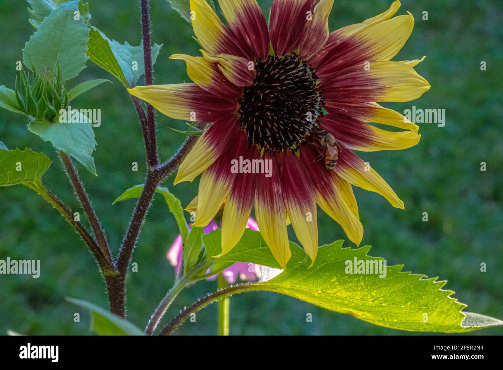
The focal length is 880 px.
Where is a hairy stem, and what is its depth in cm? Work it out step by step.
Position in the image: (86, 205)
Edge pixels: (60, 151), (111, 264)
Span in pixels = sqrt((111 - 60)^2 + (264 - 151)^2) = 124 px
Physical span: about 4.2 cm
Distance from the camera = focal length * physical span / span in pixels = 880 * 4.2 / 124 = 29.8 cm
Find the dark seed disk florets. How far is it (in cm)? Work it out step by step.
Position in the image: (281, 103)
Edge pixels: (269, 151), (294, 53)
Span in pixels = sqrt((294 - 269)^2 + (151 - 53)^2) = 101 px
Physical span: about 3.7 cm
Distance from the camera = focal length * physical span / span in pixels = 880 * 3.7 / 101 = 32.2 cm
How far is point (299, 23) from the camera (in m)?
0.305
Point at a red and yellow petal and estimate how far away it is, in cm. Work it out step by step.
Position in the image: (272, 213)
Edge pixels: (264, 154), (281, 268)
Span in pixels = sqrt((281 - 264)^2 + (268 - 154)^2) = 115 px
Physical span: about 3.9 cm
Distance from the camera = focal length * physical span / span in pixels = 880 * 3.9 / 115 = 29.8 cm
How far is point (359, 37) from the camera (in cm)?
30.4
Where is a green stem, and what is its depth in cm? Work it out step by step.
Position in the image: (209, 301)
Edge pixels: (160, 333), (261, 284)
Span in pixels = sqrt((261 - 160)^2 + (333 - 284)^2) = 112 px
Physical span: about 4.0 cm
Distance from the camera = focal length * physical span / span in pixels = 880 * 4.0 / 112 = 31.4 cm
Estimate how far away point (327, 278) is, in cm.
30.7
